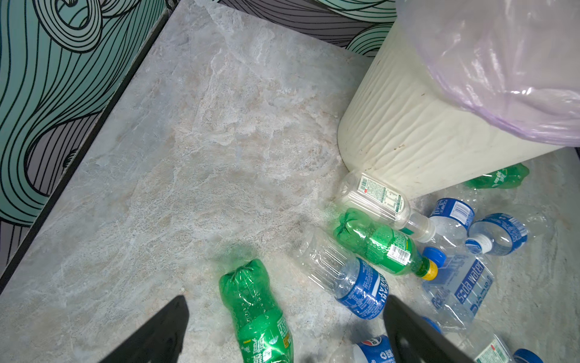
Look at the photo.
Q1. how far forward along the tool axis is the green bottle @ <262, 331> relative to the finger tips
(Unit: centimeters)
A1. 7.3 centimeters

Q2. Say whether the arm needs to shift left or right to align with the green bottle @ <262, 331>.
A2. left

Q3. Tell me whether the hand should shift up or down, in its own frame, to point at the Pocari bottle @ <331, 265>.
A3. down

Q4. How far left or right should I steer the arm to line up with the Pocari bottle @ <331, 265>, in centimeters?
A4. right: 6.2 centimeters

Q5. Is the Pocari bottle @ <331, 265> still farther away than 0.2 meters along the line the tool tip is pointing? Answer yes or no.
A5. no

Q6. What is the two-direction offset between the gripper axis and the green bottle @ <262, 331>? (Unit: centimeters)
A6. left: 2.4 centimeters; down: 14.7 centimeters

